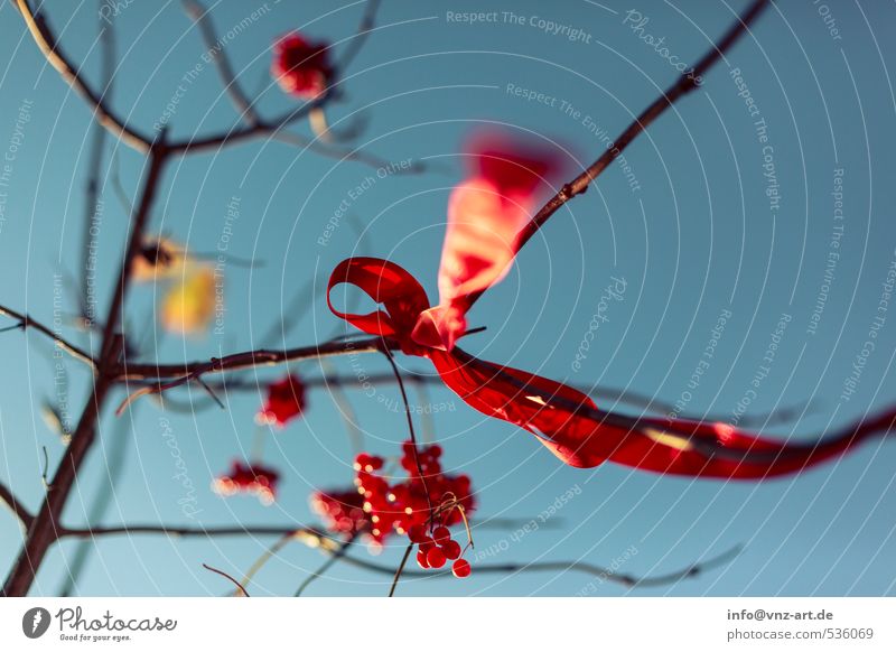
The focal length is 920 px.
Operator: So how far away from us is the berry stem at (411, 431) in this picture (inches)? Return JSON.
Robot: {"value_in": 17.0}
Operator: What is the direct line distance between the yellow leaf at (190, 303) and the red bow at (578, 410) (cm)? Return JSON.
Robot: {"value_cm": 22.2}
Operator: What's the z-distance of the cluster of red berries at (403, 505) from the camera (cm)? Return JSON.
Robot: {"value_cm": 46.8}
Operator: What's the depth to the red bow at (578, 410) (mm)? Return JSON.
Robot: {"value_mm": 446}
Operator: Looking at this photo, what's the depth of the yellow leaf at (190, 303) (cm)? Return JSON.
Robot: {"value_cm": 51.1}
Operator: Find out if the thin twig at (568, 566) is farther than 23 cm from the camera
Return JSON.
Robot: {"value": true}
